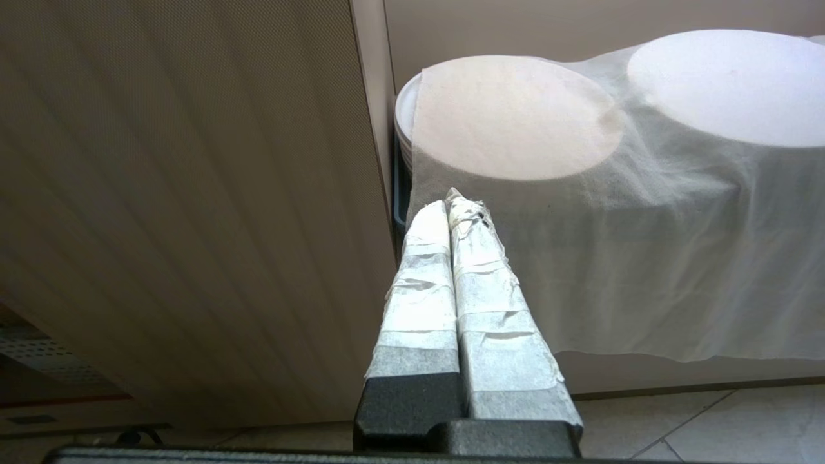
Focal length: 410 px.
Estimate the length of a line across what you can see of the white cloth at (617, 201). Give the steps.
Actual size ≈ 39.3 cm
Endpoints: (617, 51), (617, 353)
Size in pixels = 353 − 51 = 302 px
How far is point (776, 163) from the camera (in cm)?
37.4
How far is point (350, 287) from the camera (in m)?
0.415
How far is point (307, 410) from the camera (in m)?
0.639
